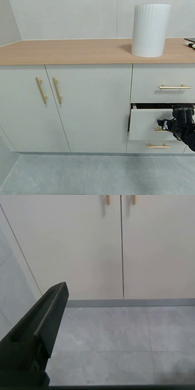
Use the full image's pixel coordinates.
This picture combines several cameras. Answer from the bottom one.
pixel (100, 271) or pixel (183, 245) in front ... pixel (183, 245)
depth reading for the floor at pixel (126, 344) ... 0.812 m
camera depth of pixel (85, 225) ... 0.637 m
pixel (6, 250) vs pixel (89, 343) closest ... pixel (6, 250)
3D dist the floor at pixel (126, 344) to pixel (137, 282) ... 0.294 m
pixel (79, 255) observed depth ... 0.726 m
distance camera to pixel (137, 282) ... 0.796 m
